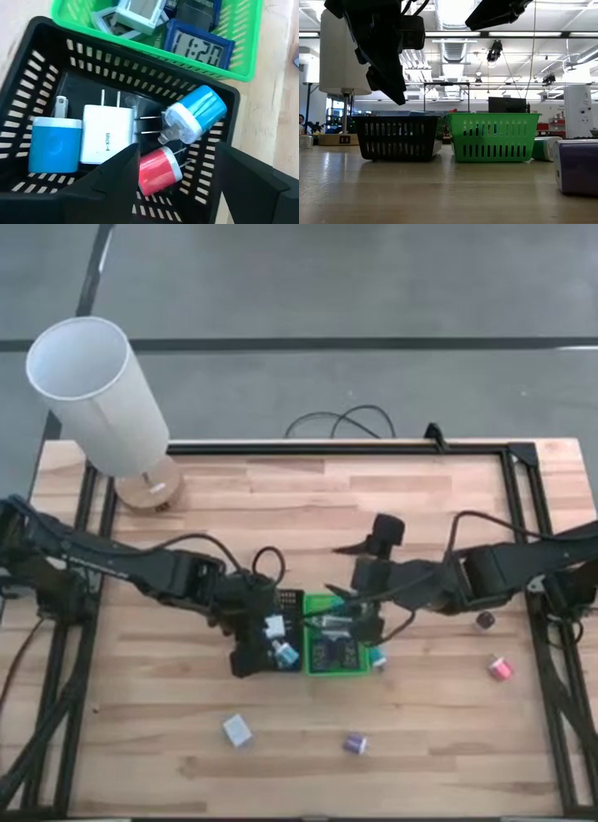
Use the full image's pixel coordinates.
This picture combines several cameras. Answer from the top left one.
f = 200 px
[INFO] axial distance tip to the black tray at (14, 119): 2.2 cm
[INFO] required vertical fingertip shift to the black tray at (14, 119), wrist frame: 0.9 cm up
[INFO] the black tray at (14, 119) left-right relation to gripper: left
